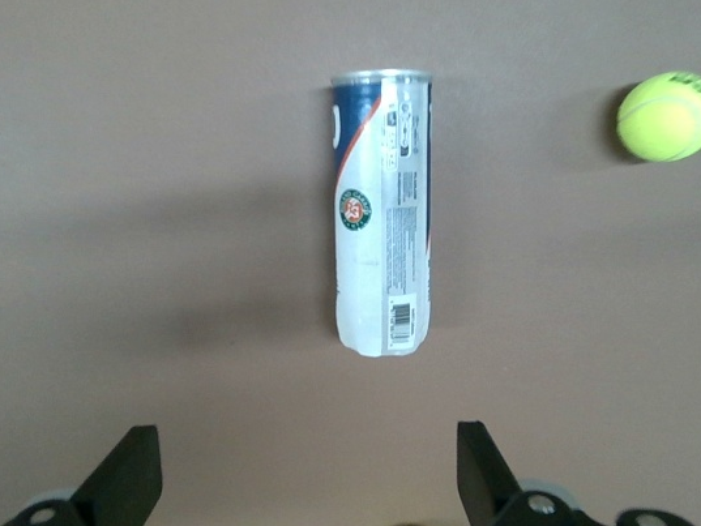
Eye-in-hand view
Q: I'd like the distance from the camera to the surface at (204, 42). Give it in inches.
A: 15.4 inches
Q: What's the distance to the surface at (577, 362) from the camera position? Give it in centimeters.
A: 46.9 centimeters
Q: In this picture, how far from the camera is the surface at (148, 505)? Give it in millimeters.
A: 142 millimeters
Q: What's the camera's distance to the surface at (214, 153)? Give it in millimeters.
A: 412 millimeters
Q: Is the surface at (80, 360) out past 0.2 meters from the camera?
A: Yes
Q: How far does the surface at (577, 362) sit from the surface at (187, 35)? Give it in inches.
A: 17.3 inches
